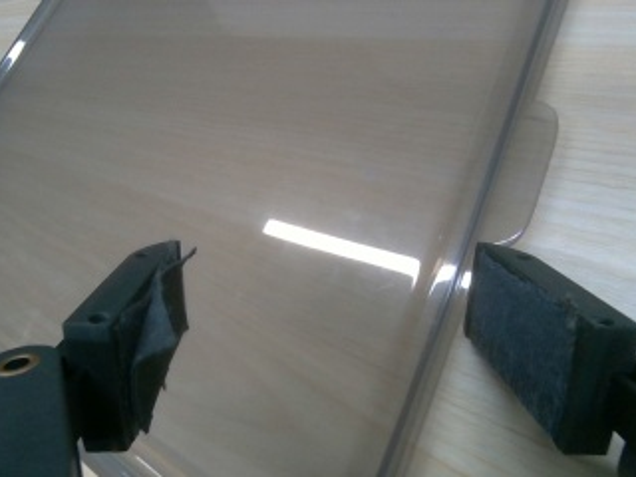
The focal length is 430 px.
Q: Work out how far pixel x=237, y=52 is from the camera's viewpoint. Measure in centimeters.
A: 19.1 cm
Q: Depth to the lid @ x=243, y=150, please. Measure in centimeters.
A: 16.9 cm
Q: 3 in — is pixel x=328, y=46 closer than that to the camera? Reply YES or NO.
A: NO
